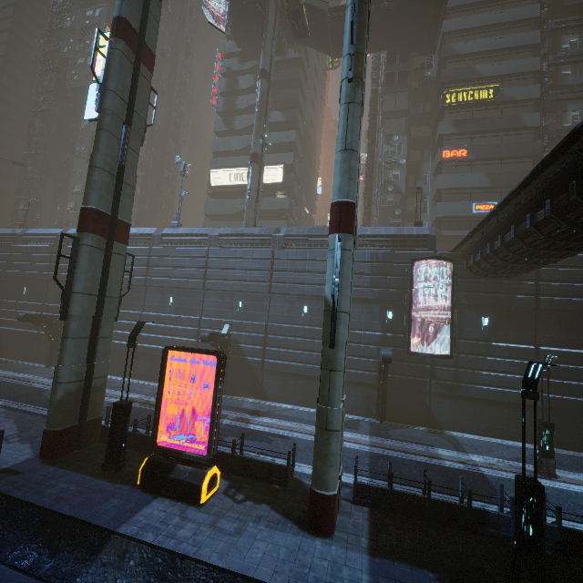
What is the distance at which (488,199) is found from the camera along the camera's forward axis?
2914 centimetres

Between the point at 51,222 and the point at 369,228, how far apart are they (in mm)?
55486

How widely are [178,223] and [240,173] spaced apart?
13970 mm

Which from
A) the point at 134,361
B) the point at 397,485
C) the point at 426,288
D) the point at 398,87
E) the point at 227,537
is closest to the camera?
the point at 227,537

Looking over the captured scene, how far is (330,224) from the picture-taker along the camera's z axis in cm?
969

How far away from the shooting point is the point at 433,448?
15.8 m

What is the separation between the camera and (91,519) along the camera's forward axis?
332 inches

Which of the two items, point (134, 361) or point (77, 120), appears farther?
point (77, 120)

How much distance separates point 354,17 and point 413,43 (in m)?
31.2

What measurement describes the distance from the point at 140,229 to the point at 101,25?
46.2 m

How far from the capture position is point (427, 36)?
3114cm

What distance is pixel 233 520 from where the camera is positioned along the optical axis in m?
8.88

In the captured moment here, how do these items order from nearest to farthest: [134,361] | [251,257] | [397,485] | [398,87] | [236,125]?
[397,485] → [251,257] → [134,361] → [398,87] → [236,125]

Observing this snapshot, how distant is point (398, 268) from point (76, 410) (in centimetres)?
1995

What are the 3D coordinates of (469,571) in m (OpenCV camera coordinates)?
(4.71, 7.41, 7.71)

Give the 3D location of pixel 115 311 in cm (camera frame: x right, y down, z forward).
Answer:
(-821, 91, 1358)

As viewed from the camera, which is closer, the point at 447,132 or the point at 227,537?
the point at 227,537

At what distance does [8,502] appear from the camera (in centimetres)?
909

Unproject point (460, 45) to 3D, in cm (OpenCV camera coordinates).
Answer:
(1821, -2656, 3142)

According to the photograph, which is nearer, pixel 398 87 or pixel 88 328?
pixel 88 328

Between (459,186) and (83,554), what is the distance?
36.2m

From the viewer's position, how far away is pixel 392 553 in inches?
320

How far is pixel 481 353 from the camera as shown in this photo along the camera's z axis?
19.0 metres
